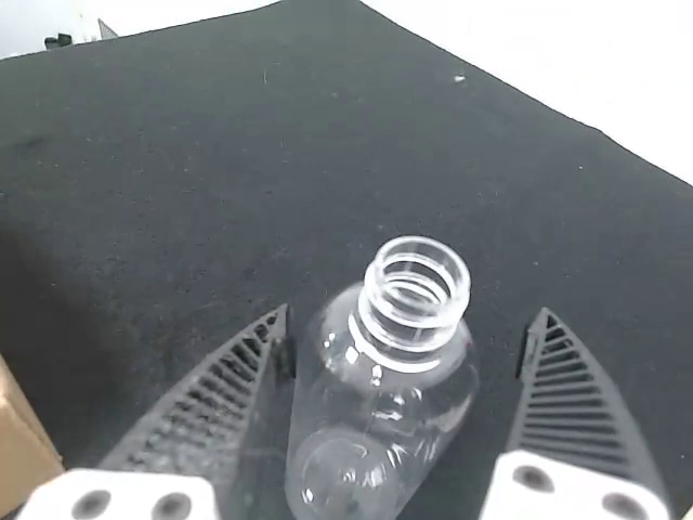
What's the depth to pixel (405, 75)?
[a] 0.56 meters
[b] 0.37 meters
[b] 0.37 meters
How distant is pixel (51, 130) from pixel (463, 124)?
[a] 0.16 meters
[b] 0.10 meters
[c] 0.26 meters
[c] 0.26 meters
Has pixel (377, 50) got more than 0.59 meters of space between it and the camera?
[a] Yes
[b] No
[b] No
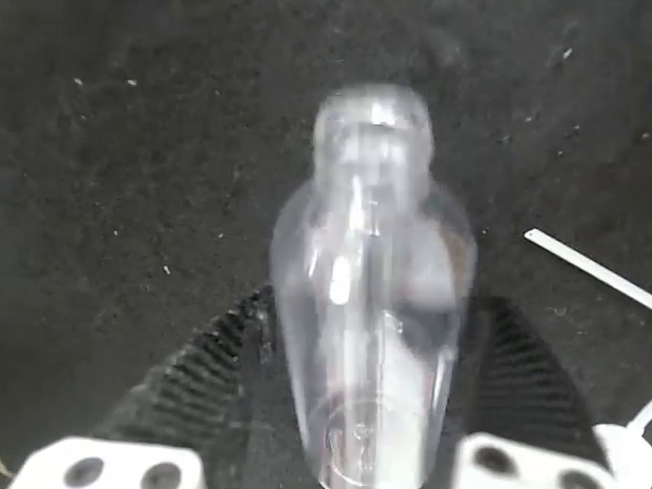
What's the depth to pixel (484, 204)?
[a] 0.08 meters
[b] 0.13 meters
[b] 0.13 meters
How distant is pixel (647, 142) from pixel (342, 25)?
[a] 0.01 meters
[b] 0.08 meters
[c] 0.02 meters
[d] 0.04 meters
[b] 0.08 meters
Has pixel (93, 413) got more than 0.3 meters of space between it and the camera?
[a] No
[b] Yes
[a] No
